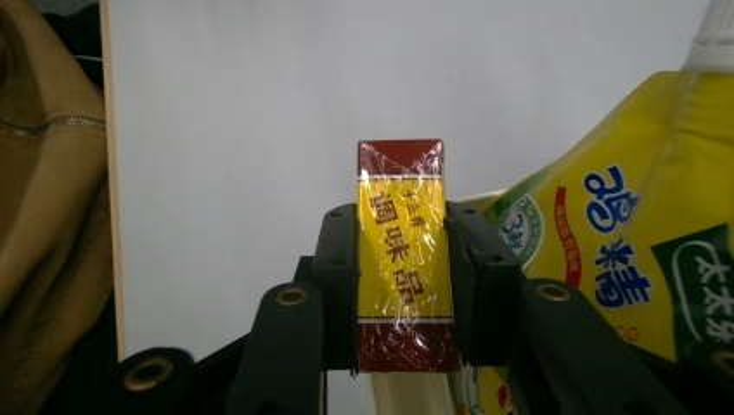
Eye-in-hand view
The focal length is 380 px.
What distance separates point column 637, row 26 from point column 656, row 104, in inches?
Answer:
~10.7 inches
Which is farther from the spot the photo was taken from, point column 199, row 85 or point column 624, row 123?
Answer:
point column 199, row 85
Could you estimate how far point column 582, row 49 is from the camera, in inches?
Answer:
~11.9 inches
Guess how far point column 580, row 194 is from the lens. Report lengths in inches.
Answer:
~5.3 inches
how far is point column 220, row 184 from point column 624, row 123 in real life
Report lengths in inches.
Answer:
~9.3 inches
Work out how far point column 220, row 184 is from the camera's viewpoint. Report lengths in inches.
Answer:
~10.5 inches
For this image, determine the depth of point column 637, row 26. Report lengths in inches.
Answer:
~12.1 inches
